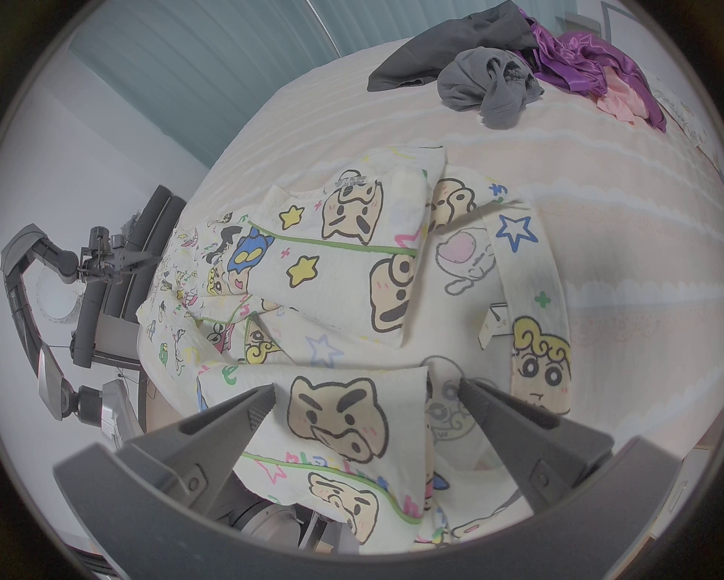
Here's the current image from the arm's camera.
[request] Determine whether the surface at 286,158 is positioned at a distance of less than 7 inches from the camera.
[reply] no
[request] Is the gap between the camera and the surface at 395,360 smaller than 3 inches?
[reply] no
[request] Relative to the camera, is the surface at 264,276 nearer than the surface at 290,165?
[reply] yes
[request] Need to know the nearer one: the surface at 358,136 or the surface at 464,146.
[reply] surface at 464,146
